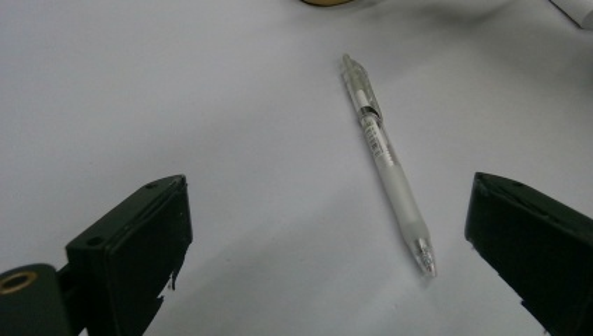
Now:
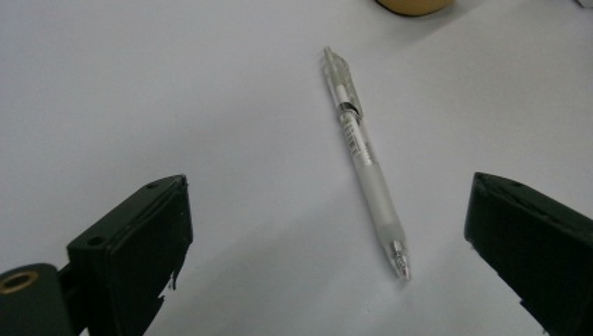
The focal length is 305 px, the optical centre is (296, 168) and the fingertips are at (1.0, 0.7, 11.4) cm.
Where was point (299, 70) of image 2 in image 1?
[319, 75]
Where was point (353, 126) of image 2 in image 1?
[374, 129]
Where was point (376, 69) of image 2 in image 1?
[393, 76]
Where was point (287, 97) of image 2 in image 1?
[308, 100]
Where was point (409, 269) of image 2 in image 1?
[434, 266]
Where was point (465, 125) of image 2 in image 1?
[478, 131]
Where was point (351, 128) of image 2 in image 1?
[373, 130]
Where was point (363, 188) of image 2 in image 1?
[386, 187]
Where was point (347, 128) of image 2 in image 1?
[369, 130]
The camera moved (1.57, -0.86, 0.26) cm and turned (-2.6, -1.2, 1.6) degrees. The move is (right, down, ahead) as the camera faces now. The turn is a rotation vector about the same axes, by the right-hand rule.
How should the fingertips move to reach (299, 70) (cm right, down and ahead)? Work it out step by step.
Match in image 1: (319, 75)
Lens distortion: small
With the camera's turn undone = (319, 75) rotated by (2.6, 1.2, -1.6) degrees = (323, 59)
Parallax in x = 323 - 299 = 24 px
Pixels from centre = 323 - 296 = 27 px
Depth = (focal length * move right - pixels from centre * move ahead) / parallax = (305 * 1.57 - 27 * 0.26) / 24 = (478.85 - 7.02) / 24 = 471.83 / 24 = 19.7 cm
Right of the camera = (x - centre x) * depth / focal length = (299 - 296) * 19.7 / 305 = 0.2 cm
Down from the camera = (y - centre y) * depth / focal length = (70 - 168) * 19.7 / 305 = -6.3 cm
Offset = (right, down, depth) - fingertips = (0.2, -6.3, 19.7) - (1.0, 0.7, 11.4) = (-0.8, -7.0, 8.3) cm
Between the fingers? no
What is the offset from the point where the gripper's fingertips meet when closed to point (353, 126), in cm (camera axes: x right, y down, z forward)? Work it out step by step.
Match in image 1: (374, 129)
Lens distortion: small
With the camera's turn undone = (374, 129) rotated by (2.6, 1.2, -1.6) degrees = (380, 112)
Parallax in x = 380 - 353 = 27 px
Pixels from centre = 380 - 296 = 84 px
Depth = (focal length * move right - pixels from centre * move ahead) / parallax = (305 * 1.57 - 84 * 0.26) / 27 = (478.85 - 21.84) / 27 = 457.01 / 27 = 16.9 cm
Right of the camera = (x - centre x) * depth / focal length = (353 - 296) * 16.9 / 305 = 3.2 cm
Down from the camera = (y - centre y) * depth / focal length = (126 - 168) * 16.9 / 305 = -2.3 cm
Offset = (right, down, depth) - fingertips = (3.2, -2.3, 16.9) - (1.0, 0.7, 11.4) = (2.2, -3.0, 5.5) cm
Between the fingers? no
